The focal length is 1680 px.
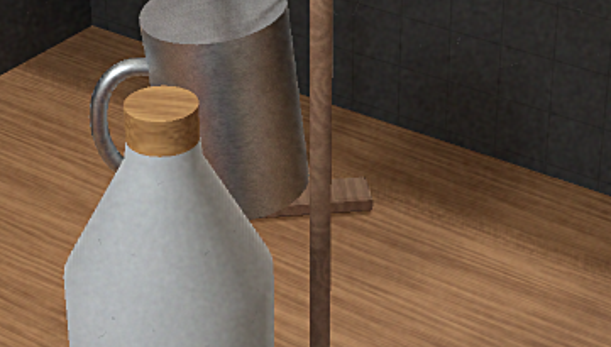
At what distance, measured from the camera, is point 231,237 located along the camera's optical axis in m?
0.682

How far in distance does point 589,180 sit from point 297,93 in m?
0.354

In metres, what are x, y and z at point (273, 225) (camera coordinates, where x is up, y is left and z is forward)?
(-0.036, 0.022, 1.164)

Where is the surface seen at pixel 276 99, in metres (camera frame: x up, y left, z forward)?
(0.040, 0.015, 0.897)

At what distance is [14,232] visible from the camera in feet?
3.793

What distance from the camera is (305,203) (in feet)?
3.836

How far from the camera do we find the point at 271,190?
3.017ft

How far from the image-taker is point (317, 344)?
85.2 cm

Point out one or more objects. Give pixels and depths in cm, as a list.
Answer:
- mug (231,82): 87.8 cm
- bottle (171,327): 66.9 cm

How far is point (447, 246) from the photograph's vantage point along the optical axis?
3.749 feet

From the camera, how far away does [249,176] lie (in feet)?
2.984

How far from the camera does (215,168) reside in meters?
0.906
